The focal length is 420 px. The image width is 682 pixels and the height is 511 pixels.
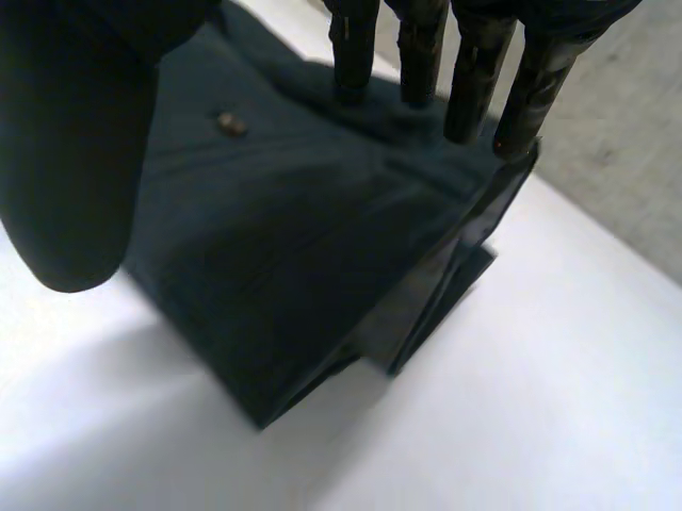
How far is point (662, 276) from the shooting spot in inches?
21.07

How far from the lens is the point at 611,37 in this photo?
1.736ft

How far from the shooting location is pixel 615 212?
0.568m

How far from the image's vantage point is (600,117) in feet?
1.821

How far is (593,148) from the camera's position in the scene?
568mm

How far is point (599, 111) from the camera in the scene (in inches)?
21.80

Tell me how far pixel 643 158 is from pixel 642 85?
9.0cm

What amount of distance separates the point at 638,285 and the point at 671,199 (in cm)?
13.7

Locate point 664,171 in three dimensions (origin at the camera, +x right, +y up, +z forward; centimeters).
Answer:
(41.3, 10.1, 52.5)

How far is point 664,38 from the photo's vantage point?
498mm

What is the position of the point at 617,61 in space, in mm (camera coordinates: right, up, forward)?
(357, 244, 530)

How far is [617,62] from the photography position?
53.0 centimetres

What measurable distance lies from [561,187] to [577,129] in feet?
0.269

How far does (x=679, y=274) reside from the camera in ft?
1.761

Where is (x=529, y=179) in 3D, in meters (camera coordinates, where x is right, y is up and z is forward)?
(0.264, 0.100, 0.575)
